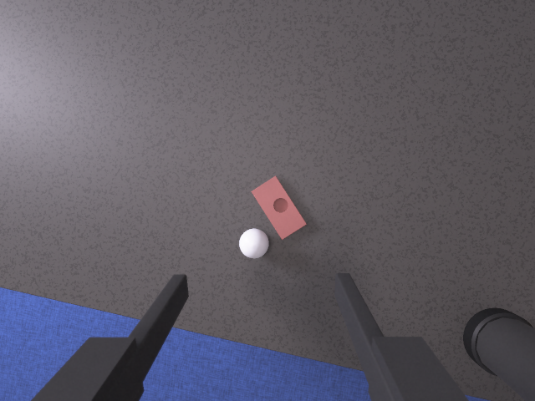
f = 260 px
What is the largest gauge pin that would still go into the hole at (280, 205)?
0.9in
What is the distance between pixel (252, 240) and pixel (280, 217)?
2.2in
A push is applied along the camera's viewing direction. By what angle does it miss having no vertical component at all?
86 degrees
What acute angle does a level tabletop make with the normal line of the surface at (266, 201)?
90 degrees
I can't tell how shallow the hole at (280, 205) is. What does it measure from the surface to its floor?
0.4in
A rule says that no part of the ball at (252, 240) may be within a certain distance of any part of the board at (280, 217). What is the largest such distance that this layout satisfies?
0.6in
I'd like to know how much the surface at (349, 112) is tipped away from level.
0 degrees
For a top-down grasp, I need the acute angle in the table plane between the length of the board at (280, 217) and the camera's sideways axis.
57 degrees
